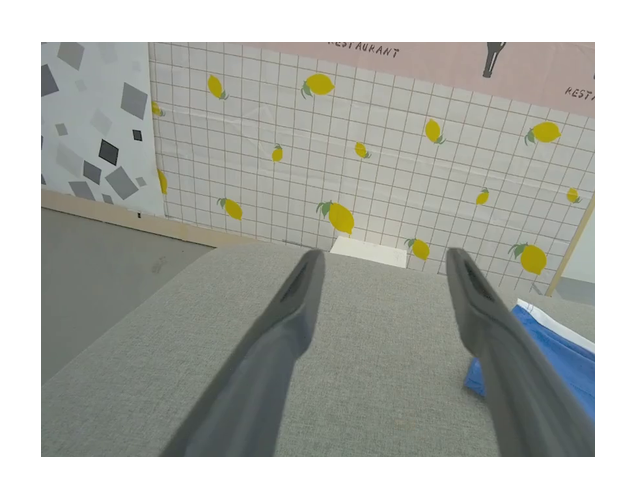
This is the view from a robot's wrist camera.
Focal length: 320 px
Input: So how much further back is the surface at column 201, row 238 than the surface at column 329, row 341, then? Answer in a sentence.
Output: Along the optical axis, the surface at column 201, row 238 is offset behind the surface at column 329, row 341 by 81.4 centimetres.
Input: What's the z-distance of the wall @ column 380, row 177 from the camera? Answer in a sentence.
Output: The distance between the lens and the wall @ column 380, row 177 is 86.5 centimetres.
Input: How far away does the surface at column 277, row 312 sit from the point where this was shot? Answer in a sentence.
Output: The surface at column 277, row 312 is at a depth of 8.7 centimetres.
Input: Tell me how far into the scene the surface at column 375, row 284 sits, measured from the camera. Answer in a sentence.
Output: From the lens, the surface at column 375, row 284 is about 40.1 centimetres away.
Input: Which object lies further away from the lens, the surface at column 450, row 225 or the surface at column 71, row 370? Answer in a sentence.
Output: Of the two, the surface at column 450, row 225 and the surface at column 71, row 370, the farther is the surface at column 450, row 225.
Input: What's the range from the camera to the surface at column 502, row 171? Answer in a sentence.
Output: Relative to the camera, the surface at column 502, row 171 sits at a depth of 76.7 centimetres.
